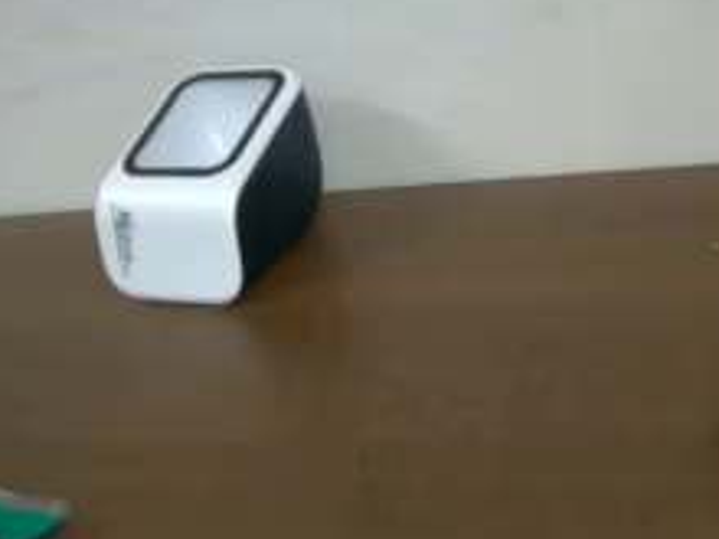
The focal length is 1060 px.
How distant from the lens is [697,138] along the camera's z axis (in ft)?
1.971

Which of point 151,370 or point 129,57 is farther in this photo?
point 129,57

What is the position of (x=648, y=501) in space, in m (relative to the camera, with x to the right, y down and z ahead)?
(0.102, 0.081, 0.362)

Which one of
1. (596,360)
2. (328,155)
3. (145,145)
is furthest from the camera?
(328,155)

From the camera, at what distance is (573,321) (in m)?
0.479

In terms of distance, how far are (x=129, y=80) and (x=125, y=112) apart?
0.022 meters

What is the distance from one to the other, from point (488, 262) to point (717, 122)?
16.7cm

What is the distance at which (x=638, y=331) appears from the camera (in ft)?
1.508

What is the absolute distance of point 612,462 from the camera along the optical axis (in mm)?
385

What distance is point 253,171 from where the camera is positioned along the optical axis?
0.549 m

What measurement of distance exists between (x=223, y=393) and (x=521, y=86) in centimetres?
25.8

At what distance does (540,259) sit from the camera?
538mm

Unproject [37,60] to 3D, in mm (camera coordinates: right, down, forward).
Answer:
(-199, -130, 686)

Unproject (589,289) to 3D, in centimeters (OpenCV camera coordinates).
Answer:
(11.1, 1.0, 50.1)

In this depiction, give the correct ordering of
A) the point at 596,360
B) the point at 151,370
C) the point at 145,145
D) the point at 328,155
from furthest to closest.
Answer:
the point at 328,155 > the point at 145,145 > the point at 151,370 > the point at 596,360

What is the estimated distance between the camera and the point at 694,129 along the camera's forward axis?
59.8 centimetres

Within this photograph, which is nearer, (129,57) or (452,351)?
(452,351)

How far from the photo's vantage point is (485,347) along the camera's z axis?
47.4 cm

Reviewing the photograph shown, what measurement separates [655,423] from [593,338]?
69 millimetres

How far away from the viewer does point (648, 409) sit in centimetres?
41.0

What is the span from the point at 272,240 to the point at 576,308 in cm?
17.6

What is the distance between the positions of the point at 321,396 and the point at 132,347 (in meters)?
0.124
